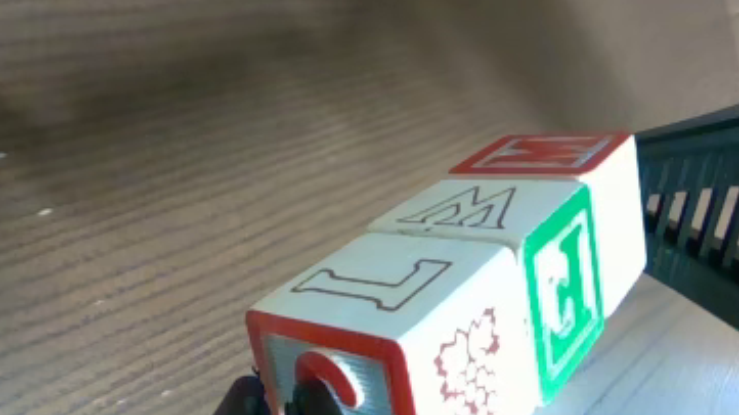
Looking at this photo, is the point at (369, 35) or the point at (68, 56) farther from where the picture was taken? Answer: The point at (369, 35).
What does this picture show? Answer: Three letter blocks sit in a row on a wood-grain surface, with dark gripper tips at the bottom edge and part of a dark green slatted object at the right.
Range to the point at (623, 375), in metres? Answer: Approx. 0.423 m.
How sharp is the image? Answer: Soft and slightly blurry
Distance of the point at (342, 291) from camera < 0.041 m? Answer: No.
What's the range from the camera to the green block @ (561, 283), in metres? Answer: Approx. 0.117 m.
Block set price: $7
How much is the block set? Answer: The block set costs $7.
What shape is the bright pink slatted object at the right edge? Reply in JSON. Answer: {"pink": false, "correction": "The slatted object at the right edge is dark green, and only part of it is in view, so its full shape can't be seen."}
